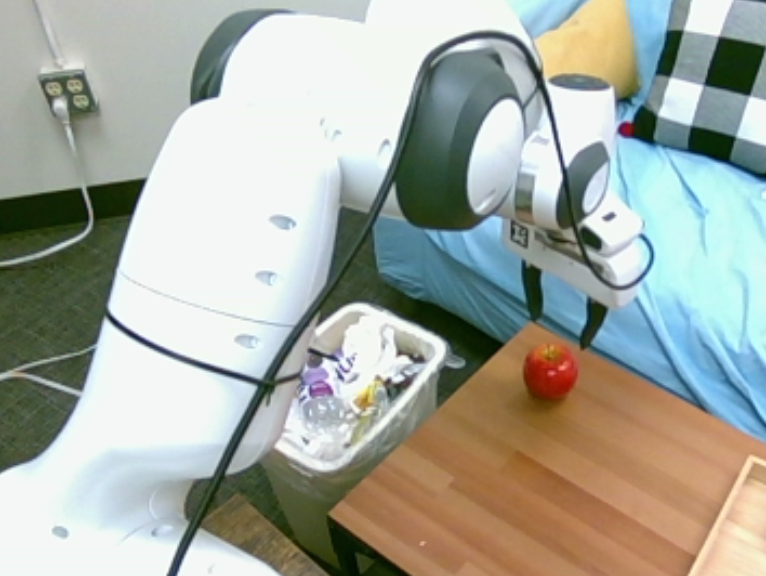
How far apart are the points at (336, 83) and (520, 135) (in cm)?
11.2
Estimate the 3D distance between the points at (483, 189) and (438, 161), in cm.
3.5
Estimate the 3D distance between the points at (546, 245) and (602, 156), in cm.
19.3
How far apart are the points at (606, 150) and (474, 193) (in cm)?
44.7
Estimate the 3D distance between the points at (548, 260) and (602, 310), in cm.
9.2
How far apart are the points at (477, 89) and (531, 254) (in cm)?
61.7
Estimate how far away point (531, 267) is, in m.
1.12
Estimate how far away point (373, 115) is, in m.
0.49
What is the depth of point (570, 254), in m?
1.04
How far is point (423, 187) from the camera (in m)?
0.50
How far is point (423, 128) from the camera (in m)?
0.48
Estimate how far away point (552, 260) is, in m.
1.07
